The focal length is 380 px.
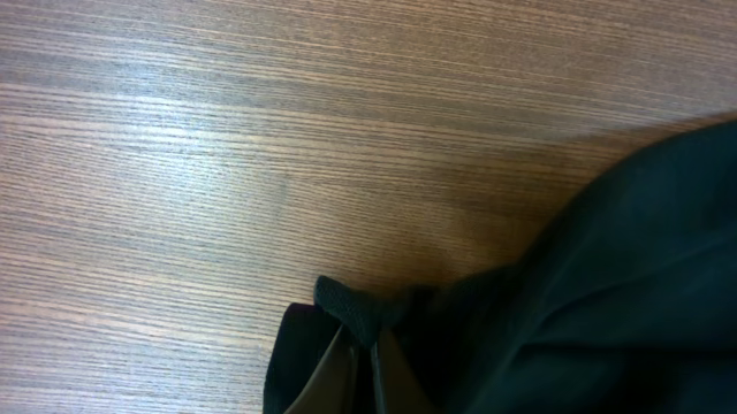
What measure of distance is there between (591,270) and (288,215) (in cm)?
16.8

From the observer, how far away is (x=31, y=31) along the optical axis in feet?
0.58

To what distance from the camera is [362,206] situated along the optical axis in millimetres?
196

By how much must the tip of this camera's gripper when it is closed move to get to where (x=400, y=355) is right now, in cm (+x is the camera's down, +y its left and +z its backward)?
(-0.4, -0.7, 2.2)

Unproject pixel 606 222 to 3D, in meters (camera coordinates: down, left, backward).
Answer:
(0.008, -0.129, -0.202)

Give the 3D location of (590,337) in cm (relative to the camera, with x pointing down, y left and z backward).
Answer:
(7.3, -12.5, -20.9)

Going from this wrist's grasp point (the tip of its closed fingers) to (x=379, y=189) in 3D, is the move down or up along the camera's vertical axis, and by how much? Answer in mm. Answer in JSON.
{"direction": "up", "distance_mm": 43}

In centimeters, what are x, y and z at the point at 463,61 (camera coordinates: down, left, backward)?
(-7.6, -4.9, -19.3)

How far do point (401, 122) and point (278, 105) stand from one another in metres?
0.06

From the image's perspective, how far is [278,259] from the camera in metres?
0.20

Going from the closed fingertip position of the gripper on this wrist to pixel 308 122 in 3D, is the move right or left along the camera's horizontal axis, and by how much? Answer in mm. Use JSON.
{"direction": "left", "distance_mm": 30}

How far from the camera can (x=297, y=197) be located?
0.19m

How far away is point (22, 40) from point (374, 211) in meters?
0.19

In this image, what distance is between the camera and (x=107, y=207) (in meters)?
0.19

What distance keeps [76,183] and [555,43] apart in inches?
10.06

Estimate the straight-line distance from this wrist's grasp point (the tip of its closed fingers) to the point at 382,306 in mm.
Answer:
106

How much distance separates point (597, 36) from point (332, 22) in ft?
0.46

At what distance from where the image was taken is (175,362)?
0.20 metres

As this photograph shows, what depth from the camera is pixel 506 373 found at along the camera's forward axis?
0.679 feet

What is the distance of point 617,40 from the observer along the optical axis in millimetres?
198

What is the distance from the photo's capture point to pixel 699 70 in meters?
0.20

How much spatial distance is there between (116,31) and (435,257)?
7.68 inches
